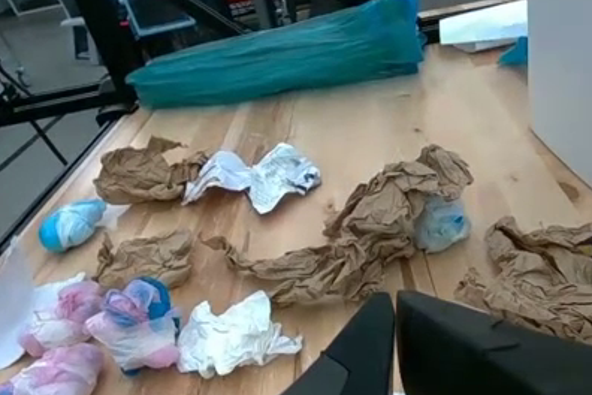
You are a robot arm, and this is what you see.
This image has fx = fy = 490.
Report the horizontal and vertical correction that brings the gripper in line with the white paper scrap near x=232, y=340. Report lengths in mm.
left 77 millimetres, down 107 millimetres
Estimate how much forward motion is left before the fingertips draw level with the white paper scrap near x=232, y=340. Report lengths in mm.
roughly 147 millimetres
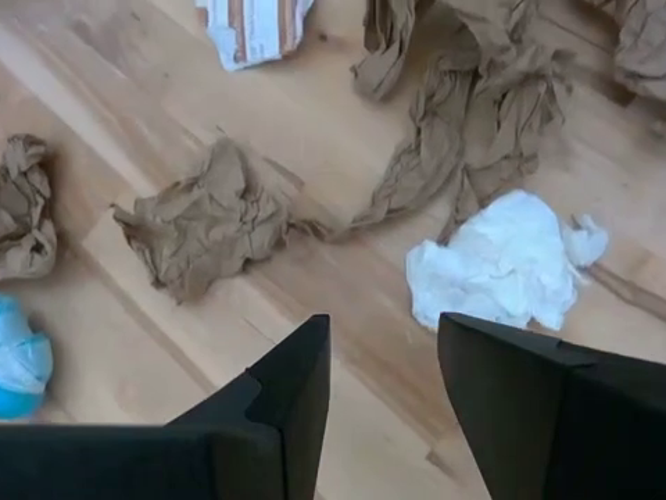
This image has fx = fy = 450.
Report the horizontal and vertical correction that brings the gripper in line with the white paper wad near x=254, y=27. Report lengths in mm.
left 58 millimetres, up 84 millimetres
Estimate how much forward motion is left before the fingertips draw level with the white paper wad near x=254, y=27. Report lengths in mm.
roughly 171 millimetres
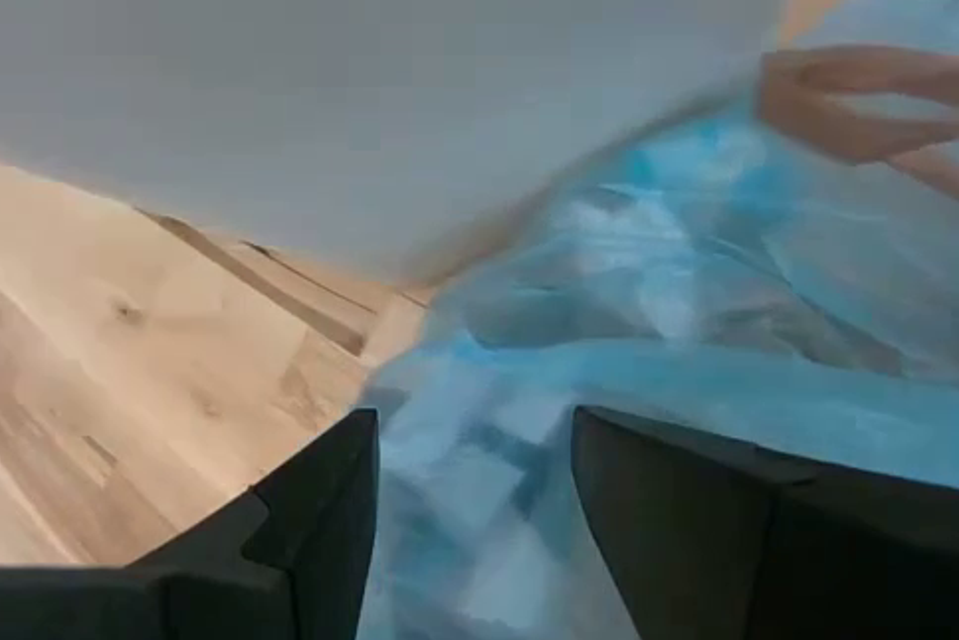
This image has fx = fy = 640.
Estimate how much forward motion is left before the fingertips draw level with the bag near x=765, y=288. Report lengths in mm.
roughly 83 millimetres
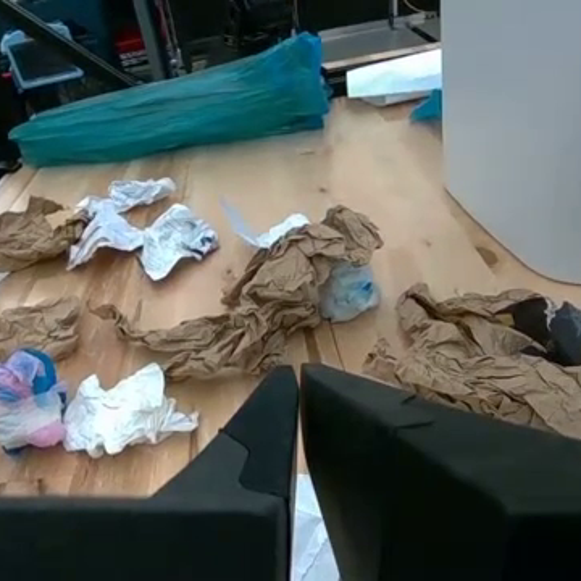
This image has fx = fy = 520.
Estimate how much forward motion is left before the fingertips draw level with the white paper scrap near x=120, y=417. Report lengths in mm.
roughly 147 millimetres
